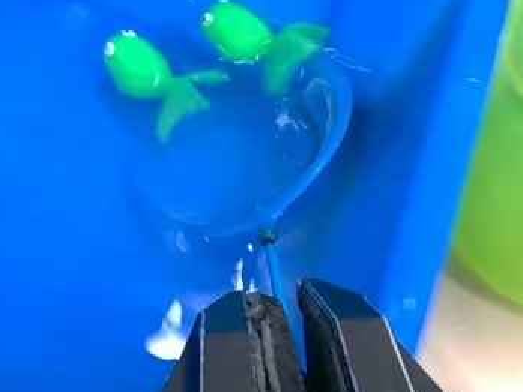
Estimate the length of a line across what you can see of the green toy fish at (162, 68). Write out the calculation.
True size: about 3.4 cm
Endpoints: (132, 30), (197, 112)
Apparent size = sqrt((197 - 132)^2 + (112 - 30)^2) = 105 px
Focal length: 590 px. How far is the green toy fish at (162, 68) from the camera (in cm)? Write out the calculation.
Distance = focal length * true size / apparent size = 590 * 3.4 / 105 = 19.1 cm
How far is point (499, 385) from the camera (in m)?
0.19
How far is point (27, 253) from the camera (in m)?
0.17
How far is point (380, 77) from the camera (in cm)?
17.8
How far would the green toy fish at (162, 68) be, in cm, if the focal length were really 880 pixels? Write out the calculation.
Distance = focal length * true size / apparent size = 880 * 3.4 / 105 = 28.5 cm
